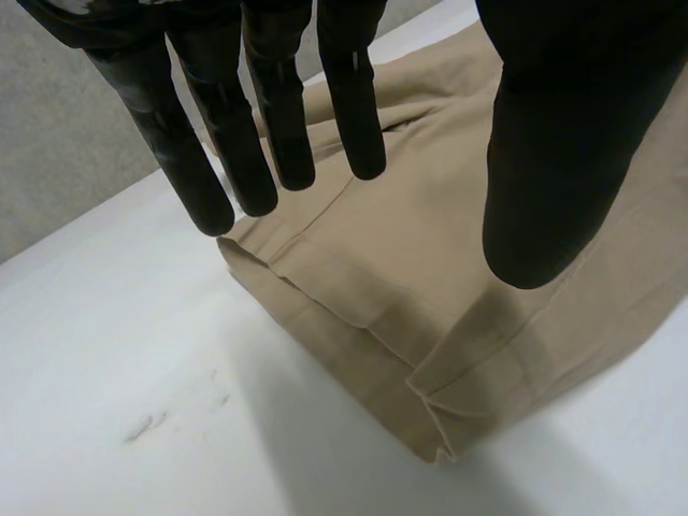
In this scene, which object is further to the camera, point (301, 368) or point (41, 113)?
point (41, 113)

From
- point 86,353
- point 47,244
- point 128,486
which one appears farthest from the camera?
point 47,244

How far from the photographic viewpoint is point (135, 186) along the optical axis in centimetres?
67.6

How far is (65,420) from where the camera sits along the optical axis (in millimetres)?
266

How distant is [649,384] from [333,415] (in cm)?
12.3

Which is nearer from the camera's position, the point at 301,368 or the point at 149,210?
the point at 301,368

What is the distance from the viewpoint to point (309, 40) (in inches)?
29.06

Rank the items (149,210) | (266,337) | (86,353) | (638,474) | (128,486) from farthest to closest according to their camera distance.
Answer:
(149,210), (86,353), (266,337), (128,486), (638,474)

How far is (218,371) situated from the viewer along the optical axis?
243 mm

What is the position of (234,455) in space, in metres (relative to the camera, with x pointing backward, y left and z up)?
(-0.193, 0.051, -0.089)

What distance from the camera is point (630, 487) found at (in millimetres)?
129

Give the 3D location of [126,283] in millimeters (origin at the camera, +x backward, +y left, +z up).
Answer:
(-393, 205, -20)

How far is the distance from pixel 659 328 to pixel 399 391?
0.353ft

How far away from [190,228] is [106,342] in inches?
5.85

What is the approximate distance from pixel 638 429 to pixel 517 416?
0.038m

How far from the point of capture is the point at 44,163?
63.5 centimetres

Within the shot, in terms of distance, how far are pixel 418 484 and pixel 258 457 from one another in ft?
0.245

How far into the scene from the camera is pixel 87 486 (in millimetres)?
215

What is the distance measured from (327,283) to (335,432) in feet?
0.310

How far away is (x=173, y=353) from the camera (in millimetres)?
274

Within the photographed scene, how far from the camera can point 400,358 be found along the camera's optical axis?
19.8cm

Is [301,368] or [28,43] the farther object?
[28,43]

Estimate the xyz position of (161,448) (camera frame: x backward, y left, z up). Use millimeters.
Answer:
(-214, 94, -96)
